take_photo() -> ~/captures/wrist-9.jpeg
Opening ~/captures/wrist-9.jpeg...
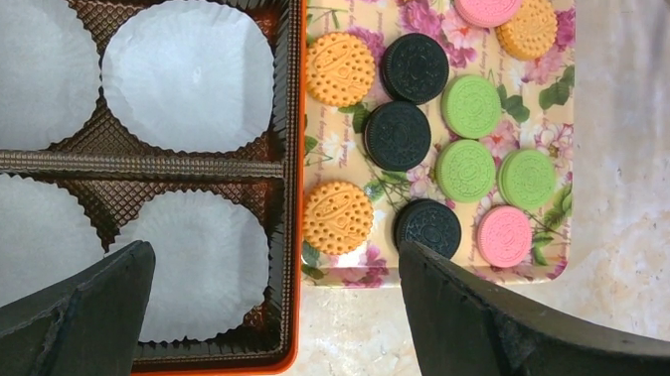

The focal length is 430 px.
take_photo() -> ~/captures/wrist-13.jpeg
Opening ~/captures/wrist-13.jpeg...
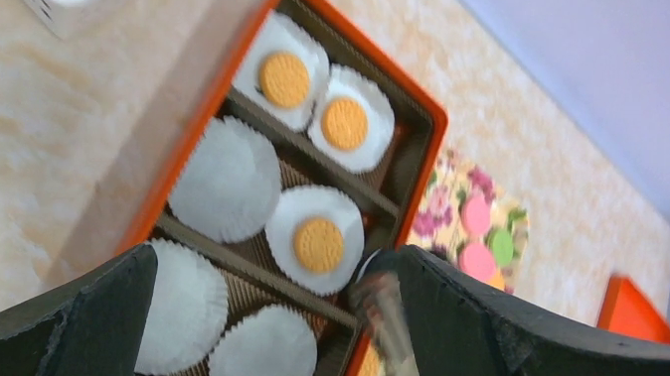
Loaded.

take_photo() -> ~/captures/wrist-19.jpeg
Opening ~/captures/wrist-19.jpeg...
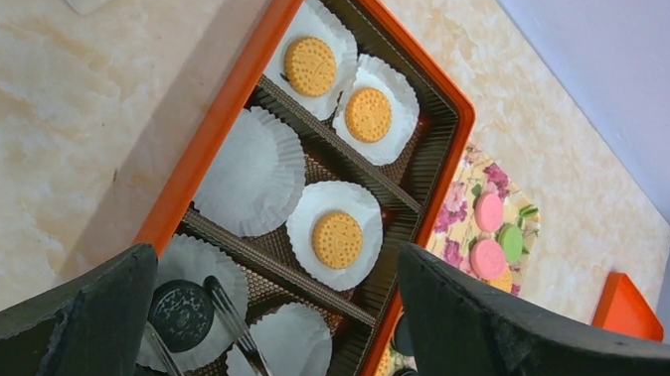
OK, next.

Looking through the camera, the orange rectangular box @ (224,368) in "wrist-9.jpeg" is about 22.3cm away.
